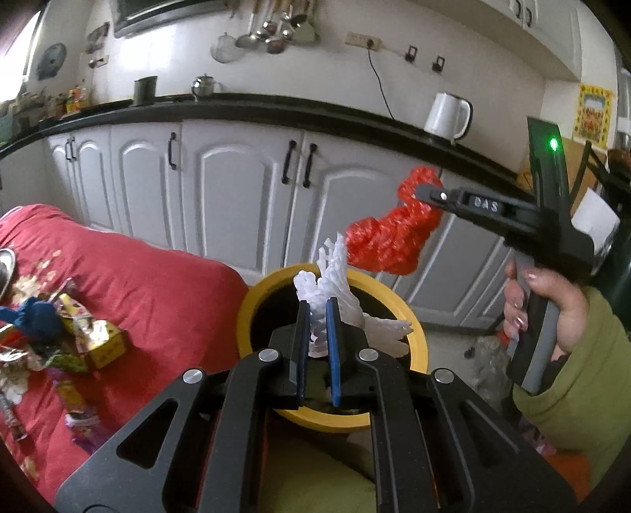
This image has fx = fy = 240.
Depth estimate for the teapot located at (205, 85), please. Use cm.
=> 86
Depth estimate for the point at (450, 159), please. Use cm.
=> 54
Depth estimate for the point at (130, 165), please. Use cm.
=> 67
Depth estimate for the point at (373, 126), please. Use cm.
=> 54
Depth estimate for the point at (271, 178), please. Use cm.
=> 66
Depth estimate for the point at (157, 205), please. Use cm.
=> 76
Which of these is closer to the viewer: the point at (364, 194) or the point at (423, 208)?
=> point at (423, 208)
